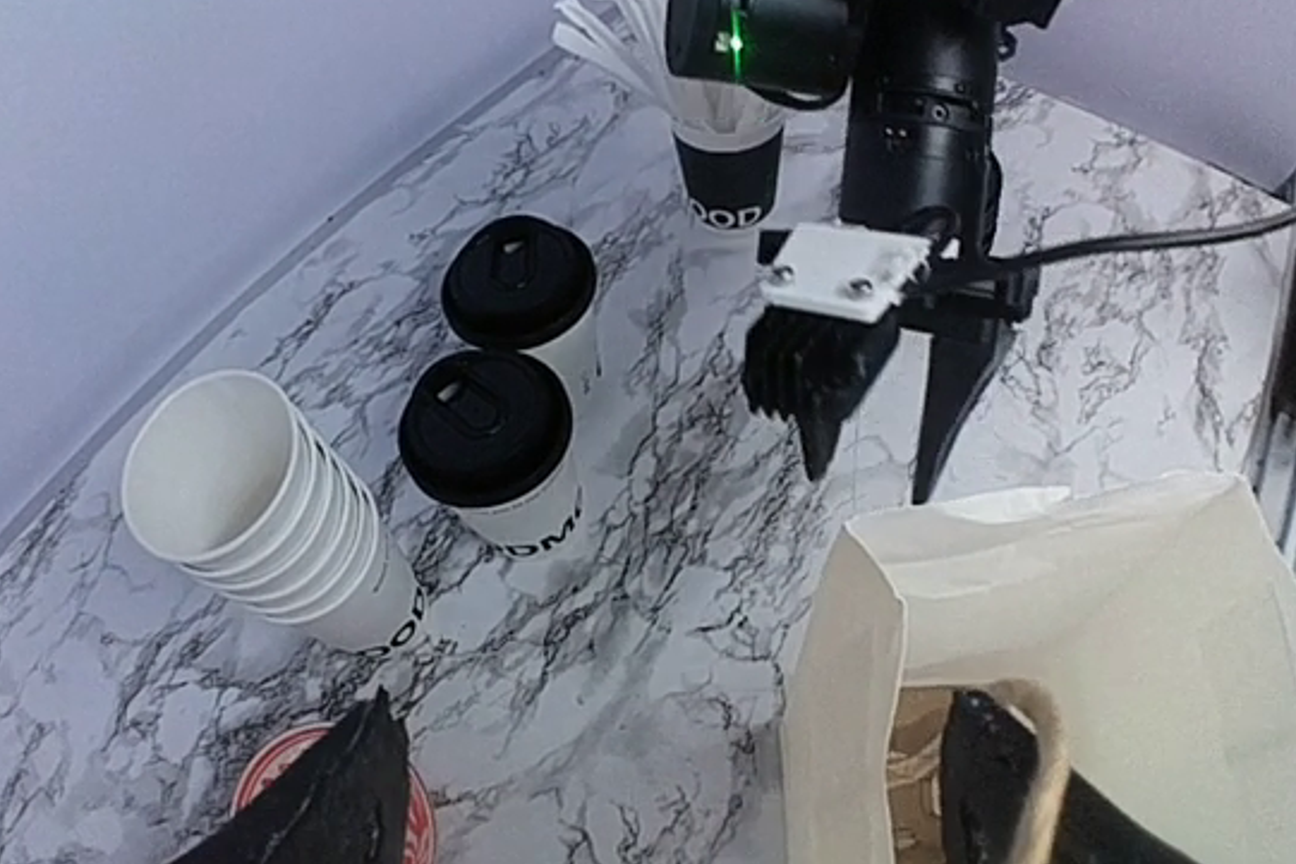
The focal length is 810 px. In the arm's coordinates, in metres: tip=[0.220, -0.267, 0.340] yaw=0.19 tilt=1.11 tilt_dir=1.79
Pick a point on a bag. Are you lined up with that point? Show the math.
Bag: at (1136, 618)
Where the gripper would land if it went straight down: (723, 844)
Error right in the image ≈ 0.140 m
Error up in the image ≈ 0.045 m
Image right, in the arm's axes = (cos(yaw), sin(yaw)) = (cos(0.19), sin(0.19)) = (0.982, 0.189)
Image up, in the arm's axes = (-sin(yaw), cos(yaw)) = (-0.189, 0.982)
Move = error right × image right + error up × image up = 0.140 × (0.982, 0.189) + 0.045 × (-0.189, 0.982) = (0.129, 0.071) m
Target = tip + move = (0.220, -0.267) + (0.129, 0.071) = (0.349, -0.196) m
Distance to move = √(0.129² + 0.071²) = 0.147 m
Lined up (within 0.02 m)? 0.147 ≥ 0.02, so no
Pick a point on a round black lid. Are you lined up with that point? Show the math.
Round black lid: at (487, 422)
Where the gripper would land if it went straight down: (723, 844)
Error right in the image ≈ -0.103 m
Error up in the image ≈ 0.188 m
Image right, in the arm's axes = (cos(yaw), sin(yaw)) = (cos(0.19), sin(0.19)) = (0.982, 0.189)
Image up, in the arm's axes = (-sin(yaw), cos(yaw)) = (-0.189, 0.982)
Move = error right × image right + error up × image up = -0.103 × (0.982, 0.189) + 0.188 × (-0.189, 0.982) = (-0.137, 0.165) m
Target = tip + move = (0.220, -0.267) + (-0.137, 0.165) = (0.083, -0.102) m
Distance to move = √((-0.137)² + 0.165²) = 0.214 m
Lined up (within 0.02 m)? 0.214 ≥ 0.02, so no
